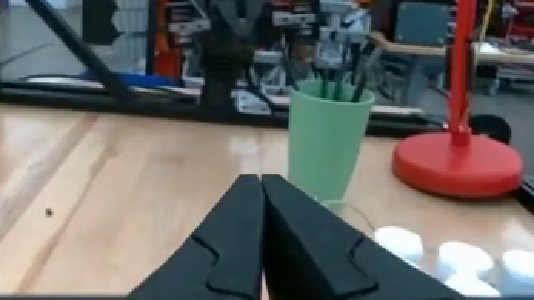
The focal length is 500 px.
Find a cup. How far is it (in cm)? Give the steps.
Location: (327, 122)
Endpoints: (290, 130), (358, 150)
Apparent span = √((358 - 290)² + (150 - 130)²) = 71 px
Real span ≈ 7.2 cm
Depth = focal length · real span / apparent span = 500 · 7.2 / 71 = 50.7 cm
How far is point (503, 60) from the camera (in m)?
2.126
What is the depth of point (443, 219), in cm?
53.0
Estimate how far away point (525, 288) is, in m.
0.256
